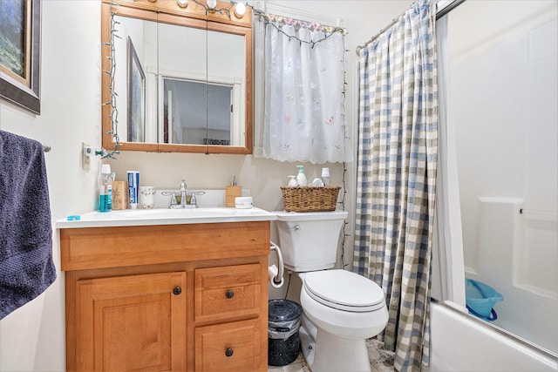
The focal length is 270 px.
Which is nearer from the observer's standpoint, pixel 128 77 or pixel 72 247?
pixel 72 247

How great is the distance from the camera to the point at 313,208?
1694 millimetres

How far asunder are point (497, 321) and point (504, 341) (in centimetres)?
78

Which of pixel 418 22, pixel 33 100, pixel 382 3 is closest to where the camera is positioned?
pixel 33 100

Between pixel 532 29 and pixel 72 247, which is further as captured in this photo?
pixel 532 29

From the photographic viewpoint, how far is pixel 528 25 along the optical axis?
1.75m

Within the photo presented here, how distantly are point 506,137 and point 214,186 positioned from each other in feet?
6.57

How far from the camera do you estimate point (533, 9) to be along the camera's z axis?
5.67 ft

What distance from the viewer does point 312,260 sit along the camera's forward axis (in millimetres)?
1677

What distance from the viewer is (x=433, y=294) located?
143cm

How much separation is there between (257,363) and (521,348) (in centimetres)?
108

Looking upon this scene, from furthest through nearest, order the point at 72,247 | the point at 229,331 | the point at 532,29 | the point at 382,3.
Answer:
the point at 382,3
the point at 532,29
the point at 229,331
the point at 72,247

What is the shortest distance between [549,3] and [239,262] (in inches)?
93.4

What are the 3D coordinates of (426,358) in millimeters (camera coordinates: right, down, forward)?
(755, 882, 1387)

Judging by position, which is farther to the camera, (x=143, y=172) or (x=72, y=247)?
(x=143, y=172)

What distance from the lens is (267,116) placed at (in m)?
1.77

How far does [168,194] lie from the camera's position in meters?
1.64

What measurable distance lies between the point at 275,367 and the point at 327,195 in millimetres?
1022

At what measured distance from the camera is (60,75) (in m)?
1.02

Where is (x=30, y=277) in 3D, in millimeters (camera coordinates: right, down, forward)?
(-592, 219, 648)

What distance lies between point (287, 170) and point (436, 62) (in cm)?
106

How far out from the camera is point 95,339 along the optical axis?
107 centimetres

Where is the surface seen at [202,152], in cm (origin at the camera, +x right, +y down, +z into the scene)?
(-47, -21, 166)
